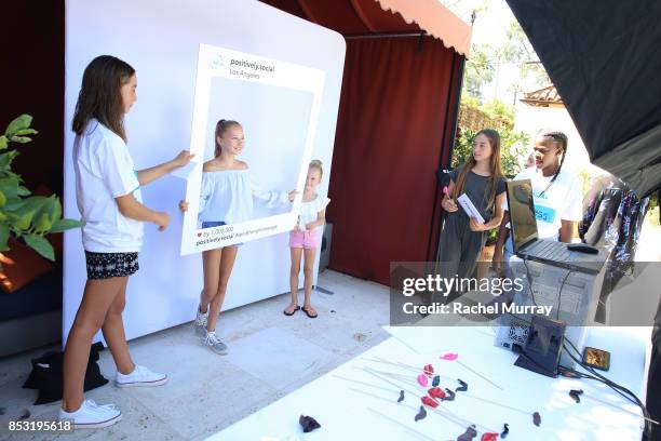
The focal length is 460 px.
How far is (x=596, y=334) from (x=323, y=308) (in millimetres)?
2588

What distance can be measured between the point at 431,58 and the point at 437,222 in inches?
61.8

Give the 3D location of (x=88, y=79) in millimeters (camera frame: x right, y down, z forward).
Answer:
(-1020, -593, 1925)

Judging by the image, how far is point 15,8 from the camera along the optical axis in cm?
405

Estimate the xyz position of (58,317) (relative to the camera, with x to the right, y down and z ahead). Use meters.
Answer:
(-1.66, 0.59, 2.80)

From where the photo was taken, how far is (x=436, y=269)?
4043 mm

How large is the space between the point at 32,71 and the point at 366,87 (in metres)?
3.19

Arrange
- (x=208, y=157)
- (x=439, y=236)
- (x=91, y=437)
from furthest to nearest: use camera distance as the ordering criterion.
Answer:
(x=439, y=236), (x=208, y=157), (x=91, y=437)

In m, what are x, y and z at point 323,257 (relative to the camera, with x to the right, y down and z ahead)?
(-0.08, 0.40, 4.96)

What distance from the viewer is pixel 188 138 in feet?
9.80

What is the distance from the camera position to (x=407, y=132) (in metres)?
4.61

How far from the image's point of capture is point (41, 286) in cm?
273

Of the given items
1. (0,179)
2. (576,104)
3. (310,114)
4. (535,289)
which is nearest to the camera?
(0,179)

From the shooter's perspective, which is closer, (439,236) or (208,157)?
(208,157)

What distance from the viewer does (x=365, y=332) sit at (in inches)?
145

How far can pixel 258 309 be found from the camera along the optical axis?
12.7 ft

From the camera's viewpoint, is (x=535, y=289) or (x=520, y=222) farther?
(x=520, y=222)

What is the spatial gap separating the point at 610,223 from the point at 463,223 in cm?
105

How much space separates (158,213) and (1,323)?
1247 mm

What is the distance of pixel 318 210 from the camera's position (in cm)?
378

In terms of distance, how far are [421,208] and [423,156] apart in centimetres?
52

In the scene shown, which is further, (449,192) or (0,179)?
(449,192)

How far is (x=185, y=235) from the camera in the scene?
8.29 ft
